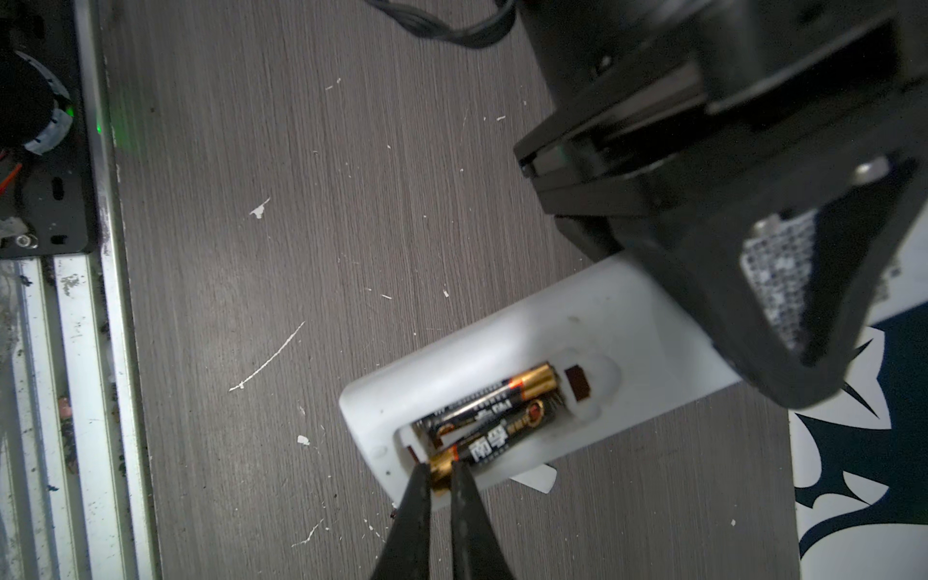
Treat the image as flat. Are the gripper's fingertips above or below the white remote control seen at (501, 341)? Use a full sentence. The gripper's fingertips appear below the white remote control seen at (501, 341) in the image.
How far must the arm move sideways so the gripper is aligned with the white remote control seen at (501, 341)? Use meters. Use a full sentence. To line the gripper up with the white remote control seen at (501, 341), it needs to move 0.018 meters to the right.
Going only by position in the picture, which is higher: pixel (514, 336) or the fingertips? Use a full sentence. In the picture, pixel (514, 336) appears higher than the fingertips.
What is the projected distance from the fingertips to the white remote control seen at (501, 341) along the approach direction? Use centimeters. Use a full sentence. In the gripper's forward direction, the gap from the tips to the white remote control seen at (501, 341) measures 1.7 centimeters.
